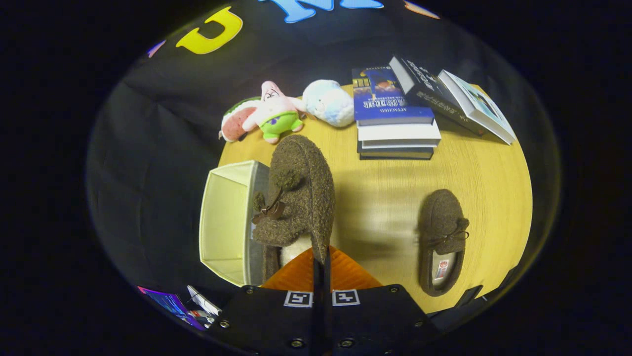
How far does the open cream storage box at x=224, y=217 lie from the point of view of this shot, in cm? 37.5 cm
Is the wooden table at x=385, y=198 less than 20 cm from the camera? no
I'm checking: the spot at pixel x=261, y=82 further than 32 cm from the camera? yes
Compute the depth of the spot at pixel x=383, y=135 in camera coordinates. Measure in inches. 11.1 in
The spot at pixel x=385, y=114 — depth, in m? 0.261 m
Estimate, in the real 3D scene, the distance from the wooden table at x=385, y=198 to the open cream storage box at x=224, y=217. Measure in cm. 40.4 cm
